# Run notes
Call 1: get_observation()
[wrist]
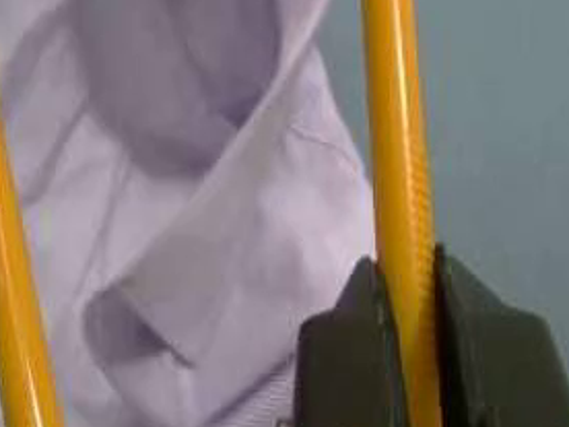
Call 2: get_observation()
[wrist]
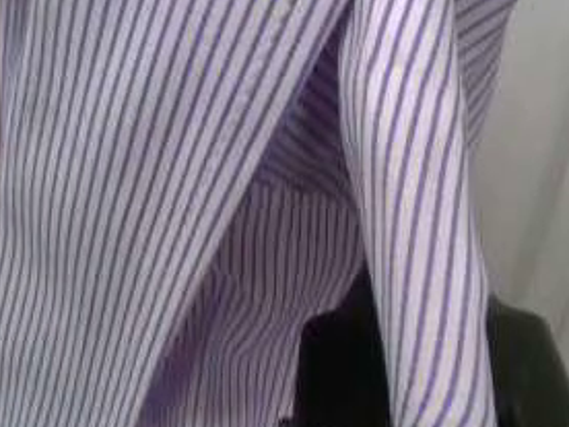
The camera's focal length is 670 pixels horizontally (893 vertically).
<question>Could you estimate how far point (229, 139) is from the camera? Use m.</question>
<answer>0.133</answer>
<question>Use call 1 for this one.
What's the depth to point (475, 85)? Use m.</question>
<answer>0.592</answer>
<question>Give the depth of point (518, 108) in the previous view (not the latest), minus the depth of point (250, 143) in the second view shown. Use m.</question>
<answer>0.447</answer>
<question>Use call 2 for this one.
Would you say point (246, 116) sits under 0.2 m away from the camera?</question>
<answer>Yep</answer>
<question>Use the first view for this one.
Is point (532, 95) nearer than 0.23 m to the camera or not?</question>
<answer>Nope</answer>
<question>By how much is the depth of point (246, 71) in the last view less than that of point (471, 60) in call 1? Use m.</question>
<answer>0.464</answer>
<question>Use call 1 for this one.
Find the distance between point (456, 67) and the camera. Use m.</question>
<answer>0.598</answer>
